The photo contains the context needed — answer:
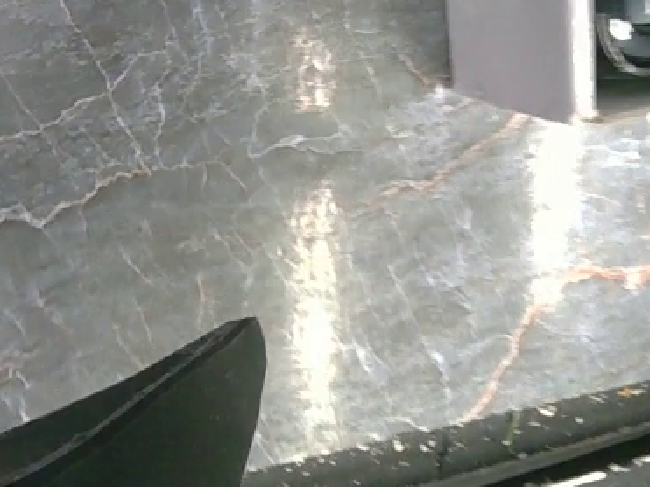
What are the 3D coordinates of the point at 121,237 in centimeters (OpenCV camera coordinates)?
(-4.7, -0.2, 19.8)

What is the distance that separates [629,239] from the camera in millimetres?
251

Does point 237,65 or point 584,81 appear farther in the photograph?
point 237,65

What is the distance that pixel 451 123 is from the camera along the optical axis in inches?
8.53

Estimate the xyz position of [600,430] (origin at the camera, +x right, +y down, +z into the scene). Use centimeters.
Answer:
(10.5, 7.2, 27.6)

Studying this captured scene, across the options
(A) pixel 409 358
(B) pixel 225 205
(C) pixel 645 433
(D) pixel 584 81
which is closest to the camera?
(D) pixel 584 81

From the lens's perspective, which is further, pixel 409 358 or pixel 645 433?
pixel 645 433

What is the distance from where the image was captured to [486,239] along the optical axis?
23.2 cm

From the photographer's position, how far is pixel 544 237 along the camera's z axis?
239 millimetres

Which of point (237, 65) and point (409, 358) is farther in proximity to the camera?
point (409, 358)

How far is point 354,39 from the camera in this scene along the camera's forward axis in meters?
0.201

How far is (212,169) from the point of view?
0.200 metres

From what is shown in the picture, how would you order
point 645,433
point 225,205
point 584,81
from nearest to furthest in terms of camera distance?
point 584,81 < point 225,205 < point 645,433

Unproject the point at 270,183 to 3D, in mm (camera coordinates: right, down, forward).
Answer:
(-13, -16, 205)

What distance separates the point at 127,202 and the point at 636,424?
0.207 metres

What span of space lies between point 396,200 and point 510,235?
4.2 centimetres

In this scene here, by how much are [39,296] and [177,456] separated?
0.096m

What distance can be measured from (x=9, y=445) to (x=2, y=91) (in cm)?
10.7

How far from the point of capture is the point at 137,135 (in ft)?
0.630

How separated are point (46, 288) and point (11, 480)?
0.121 meters

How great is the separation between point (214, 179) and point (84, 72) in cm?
3.8

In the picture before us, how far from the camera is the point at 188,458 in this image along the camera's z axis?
117 mm

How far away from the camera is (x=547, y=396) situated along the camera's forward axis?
0.852 feet
